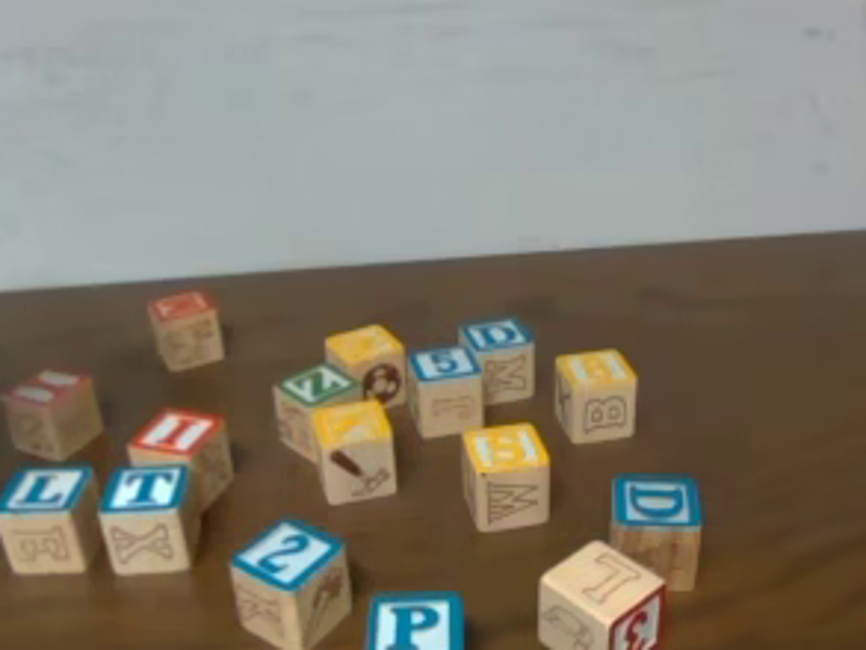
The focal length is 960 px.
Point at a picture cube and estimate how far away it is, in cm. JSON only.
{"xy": [288, 568], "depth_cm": 32.5}
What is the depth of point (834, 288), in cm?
56.8
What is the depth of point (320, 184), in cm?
59.4
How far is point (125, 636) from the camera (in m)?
0.342
